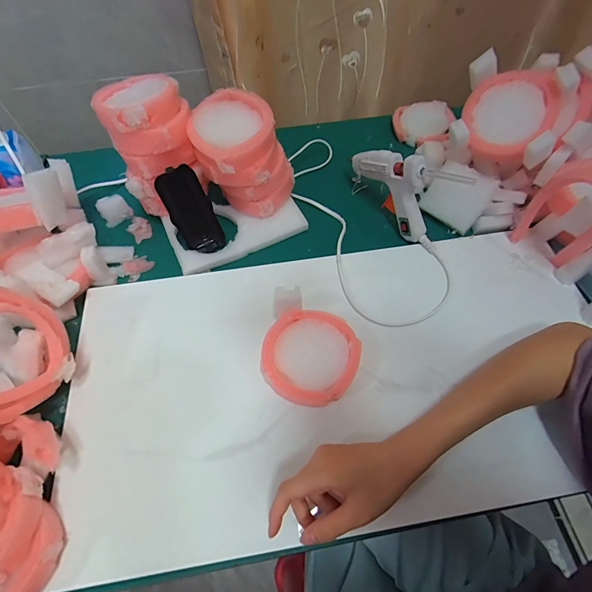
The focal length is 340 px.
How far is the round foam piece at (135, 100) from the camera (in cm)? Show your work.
Edges: (91, 106), (179, 90)
Physical size ≈ 10.2 cm
Size in pixels = √((179 - 91)² + (106 - 90)²) = 89 px
Depth = focal length × physical size / size in pixels = 340 × 10.2 / 89 = 39.0 cm
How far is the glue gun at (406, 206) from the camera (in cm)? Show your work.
Edges: (351, 160), (426, 228)
Physical size ≈ 12.9 cm
Size in pixels = √((426 - 351)² + (228 - 160)²) = 101 px
Depth = focal length × physical size / size in pixels = 340 × 12.9 / 101 = 43.4 cm
